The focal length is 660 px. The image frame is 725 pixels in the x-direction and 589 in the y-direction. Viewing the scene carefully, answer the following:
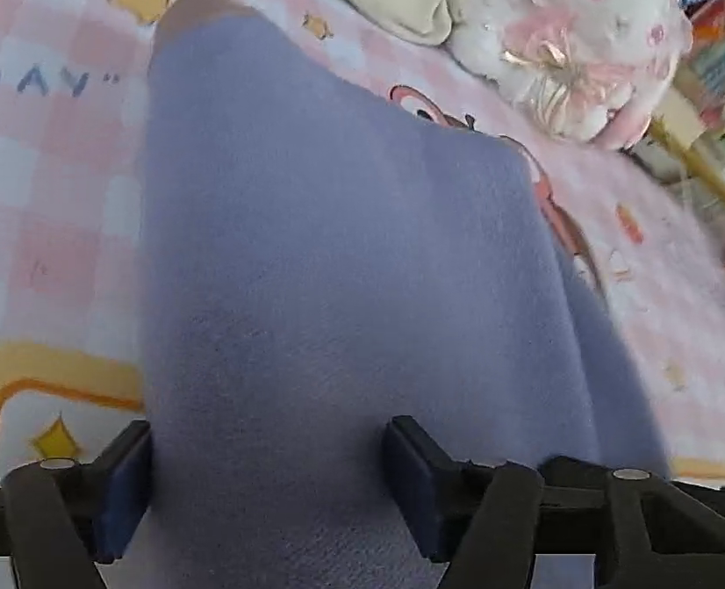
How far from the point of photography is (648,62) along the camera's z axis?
0.429m

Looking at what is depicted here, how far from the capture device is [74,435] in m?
0.160

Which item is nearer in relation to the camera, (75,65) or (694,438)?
(75,65)

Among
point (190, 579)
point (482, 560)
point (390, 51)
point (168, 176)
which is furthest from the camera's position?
point (390, 51)

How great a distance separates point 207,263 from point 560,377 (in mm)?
119

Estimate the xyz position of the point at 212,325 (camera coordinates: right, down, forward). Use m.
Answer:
(-0.033, 0.007, 0.145)

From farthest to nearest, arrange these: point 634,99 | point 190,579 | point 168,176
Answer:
point 634,99 → point 168,176 → point 190,579

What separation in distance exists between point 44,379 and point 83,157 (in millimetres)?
82

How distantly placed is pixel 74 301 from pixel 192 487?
81mm

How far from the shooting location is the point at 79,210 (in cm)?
19.4

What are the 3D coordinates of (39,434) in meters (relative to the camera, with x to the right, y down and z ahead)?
(-0.083, 0.038, 0.154)

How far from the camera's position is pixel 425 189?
0.220m

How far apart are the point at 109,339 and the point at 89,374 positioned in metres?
0.013

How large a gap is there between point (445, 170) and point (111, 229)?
11.7 cm

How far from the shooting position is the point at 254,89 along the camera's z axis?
0.598ft

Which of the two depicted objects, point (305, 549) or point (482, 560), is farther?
point (305, 549)

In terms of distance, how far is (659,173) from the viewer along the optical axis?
632 mm

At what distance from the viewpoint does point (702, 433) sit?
0.415m

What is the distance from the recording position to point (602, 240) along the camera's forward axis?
1.459 feet

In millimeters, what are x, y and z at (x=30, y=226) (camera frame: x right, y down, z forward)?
(-100, -21, 179)

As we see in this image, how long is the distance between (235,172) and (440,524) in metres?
0.103

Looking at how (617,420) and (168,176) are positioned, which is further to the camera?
(617,420)

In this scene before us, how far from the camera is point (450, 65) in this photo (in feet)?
1.402
